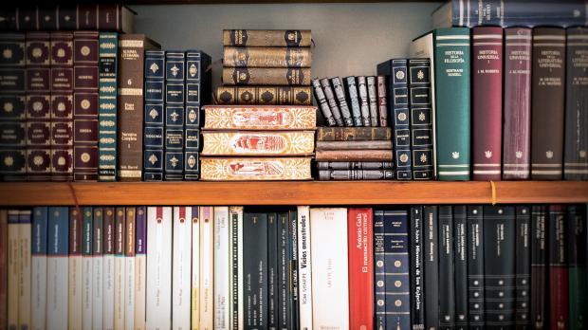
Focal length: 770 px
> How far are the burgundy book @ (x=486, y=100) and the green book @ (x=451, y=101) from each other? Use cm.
4.9
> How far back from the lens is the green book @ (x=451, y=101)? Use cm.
109.4
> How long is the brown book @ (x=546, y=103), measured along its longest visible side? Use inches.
8.5
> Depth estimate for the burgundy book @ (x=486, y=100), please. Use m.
1.091
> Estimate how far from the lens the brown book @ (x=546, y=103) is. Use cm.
109.0
